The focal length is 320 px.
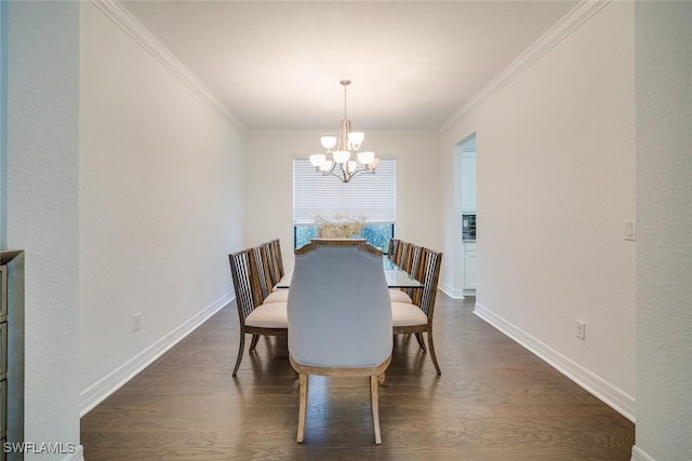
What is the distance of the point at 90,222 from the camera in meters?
1.96

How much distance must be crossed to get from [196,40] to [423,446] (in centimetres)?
325

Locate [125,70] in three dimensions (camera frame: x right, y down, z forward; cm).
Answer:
(-158, -115, 232)

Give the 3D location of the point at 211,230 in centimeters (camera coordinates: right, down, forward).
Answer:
(-163, 0, 391)

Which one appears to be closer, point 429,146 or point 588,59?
point 588,59

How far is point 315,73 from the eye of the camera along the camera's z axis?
126 inches

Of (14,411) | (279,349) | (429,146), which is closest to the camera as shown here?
(14,411)

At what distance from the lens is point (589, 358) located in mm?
2180

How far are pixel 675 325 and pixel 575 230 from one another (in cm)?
113

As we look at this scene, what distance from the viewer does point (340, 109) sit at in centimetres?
429

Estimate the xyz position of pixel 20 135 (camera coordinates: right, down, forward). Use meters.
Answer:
(-1.18, -0.34, 1.17)

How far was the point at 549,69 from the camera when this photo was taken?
259cm

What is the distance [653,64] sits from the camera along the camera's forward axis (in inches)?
53.3

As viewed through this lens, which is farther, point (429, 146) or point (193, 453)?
point (429, 146)

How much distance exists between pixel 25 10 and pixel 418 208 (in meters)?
4.89

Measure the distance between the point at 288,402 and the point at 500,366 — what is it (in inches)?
64.8

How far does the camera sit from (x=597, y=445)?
164 cm

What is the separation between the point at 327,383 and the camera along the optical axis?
2244 millimetres

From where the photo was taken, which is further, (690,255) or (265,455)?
(265,455)

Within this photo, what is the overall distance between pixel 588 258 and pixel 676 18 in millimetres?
1432

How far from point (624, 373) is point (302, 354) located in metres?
1.92

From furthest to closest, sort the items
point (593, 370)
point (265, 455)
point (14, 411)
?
point (593, 370) → point (265, 455) → point (14, 411)

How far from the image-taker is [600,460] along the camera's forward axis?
155 centimetres
